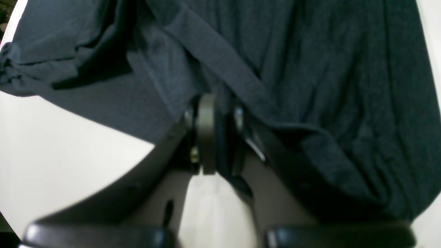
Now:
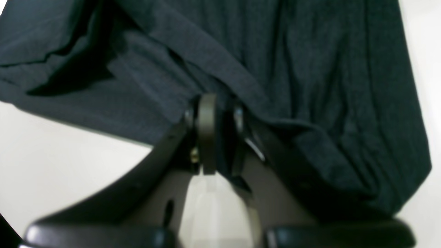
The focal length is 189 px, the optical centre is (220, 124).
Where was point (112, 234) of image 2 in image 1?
on the gripper
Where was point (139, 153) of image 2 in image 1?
hidden
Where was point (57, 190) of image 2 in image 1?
hidden
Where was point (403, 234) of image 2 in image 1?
on the gripper
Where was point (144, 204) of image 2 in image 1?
on the gripper
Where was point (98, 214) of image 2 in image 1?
on the gripper
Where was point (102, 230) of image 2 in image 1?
on the gripper
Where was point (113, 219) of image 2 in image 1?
on the gripper
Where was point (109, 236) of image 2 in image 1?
on the gripper
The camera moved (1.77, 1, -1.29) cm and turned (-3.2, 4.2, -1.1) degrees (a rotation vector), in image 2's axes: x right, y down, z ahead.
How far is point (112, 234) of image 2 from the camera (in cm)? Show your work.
Same point in image 1: it moves with the camera, so can't triangulate
Estimated depth ≈ 3.8 cm
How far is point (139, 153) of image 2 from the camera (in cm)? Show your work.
Same point in image 1: hidden, so can't triangulate
Estimated depth ≈ 13.6 cm
